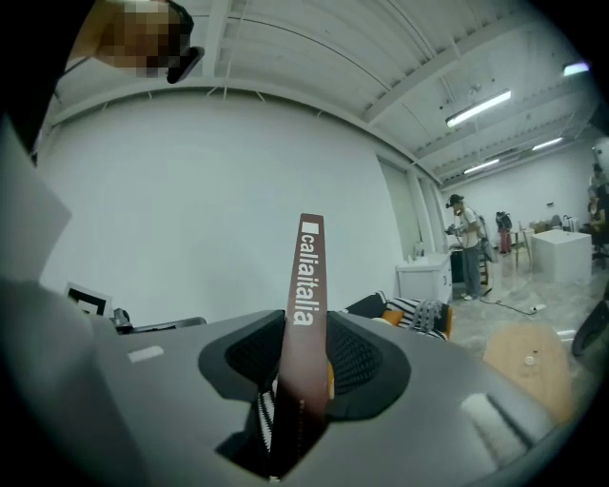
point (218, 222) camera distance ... 29.4 inches
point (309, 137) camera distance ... 48.1 inches
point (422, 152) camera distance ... 91.5 inches
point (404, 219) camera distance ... 87.3 inches
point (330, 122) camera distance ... 57.4 inches
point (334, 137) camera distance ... 55.6 inches
